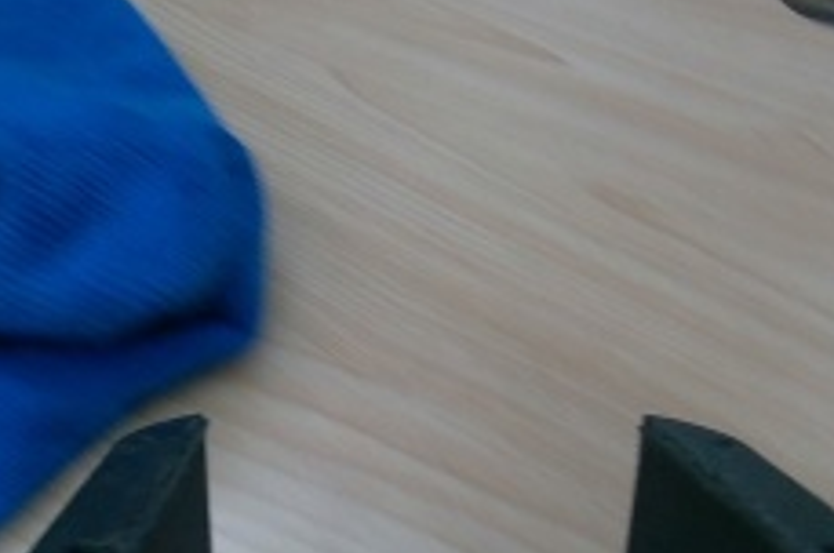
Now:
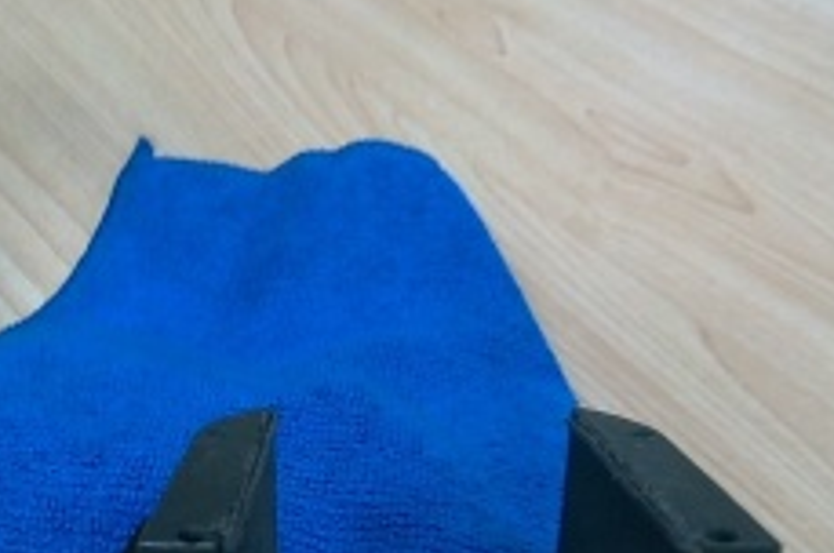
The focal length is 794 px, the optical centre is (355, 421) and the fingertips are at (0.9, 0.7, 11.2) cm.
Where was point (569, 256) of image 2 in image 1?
[223, 38]
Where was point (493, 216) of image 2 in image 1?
[157, 19]
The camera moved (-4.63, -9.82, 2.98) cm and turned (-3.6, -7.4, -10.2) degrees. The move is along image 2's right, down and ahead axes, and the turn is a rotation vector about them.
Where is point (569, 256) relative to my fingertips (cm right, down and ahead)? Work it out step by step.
In image 1: (223, 38)
Lens distortion: small
Corrected for the turn = (223, 38) rotated by (3.6, 7.4, 10.2) degrees = (399, -31)
Shift in y = -31 - 256 = -287 px
Pixels from centre = -31 - 421 = -452 px
Depth = (focal length * move down - pixels from centre * move ahead) / shift = (794 * (-9.82) - (-452) * 2.98) / (-287) = (-7797.08 - (-1346.96)) / (-287) = -6450.12 / (-287) = 22.5 cm
Right of the camera = (x - centre x) * depth / focal length = (569 - 355) * 22.5 / 794 = 6.1 cm
Down from the camera = (y - centre y) * depth / focal length = (256 - 421) * 22.5 / 794 = -4.7 cm
Offset = (right, down, depth) - fingertips = (6.1, -4.7, 22.5) - (0.9, 0.7, 11.2) = (5.2, -5.4, 11.3) cm
Is that point where the fingertips would close? no
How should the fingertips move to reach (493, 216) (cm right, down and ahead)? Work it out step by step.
In image 1: (157, 19)
Lens distortion: small
Corrected for the turn = (157, 19) rotated by (3.6, 7.4, 10.2) degrees = (337, -58)
Shift in y = -58 - 216 = -274 px
Pixels from centre = -58 - 421 = -479 px
Depth = (focal length * move down - pixels from centre * move ahead) / shift = (794 * (-9.82) - (-479) * 2.98) / (-274) = (-7797.08 - (-1427.42)) / (-274) = -6369.66 / (-274) = 23.2 cm
Right of the camera = (x - centre x) * depth / focal length = (493 - 355) * 23.2 / 794 = 4.0 cm
Down from the camera = (y - centre y) * depth / focal length = (216 - 421) * 23.2 / 794 = -6.0 cm
Offset = (right, down, depth) - fingertips = (4.0, -6.0, 23.2) - (0.9, 0.7, 11.2) = (3.1, -6.7, 12.0) cm
Is that point where the fingertips would close? no
